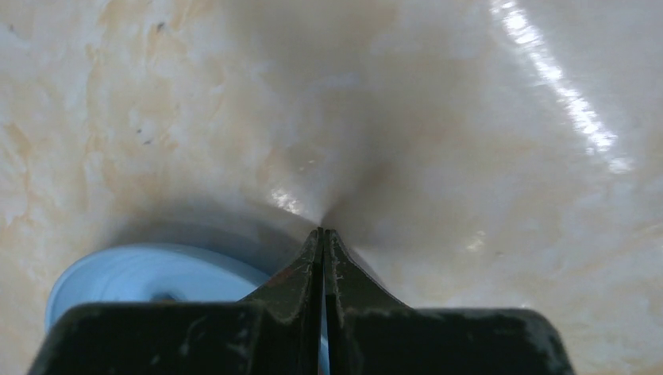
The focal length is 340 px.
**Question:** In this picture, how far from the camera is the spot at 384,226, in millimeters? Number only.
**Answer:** 142

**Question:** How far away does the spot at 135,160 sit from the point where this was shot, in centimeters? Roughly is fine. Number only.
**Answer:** 17

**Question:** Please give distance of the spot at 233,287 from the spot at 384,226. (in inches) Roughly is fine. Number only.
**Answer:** 3

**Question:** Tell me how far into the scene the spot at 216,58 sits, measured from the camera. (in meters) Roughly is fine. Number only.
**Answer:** 0.14

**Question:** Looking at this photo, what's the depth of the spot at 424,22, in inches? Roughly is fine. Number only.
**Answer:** 4

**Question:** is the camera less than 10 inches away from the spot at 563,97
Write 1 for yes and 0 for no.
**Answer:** 1

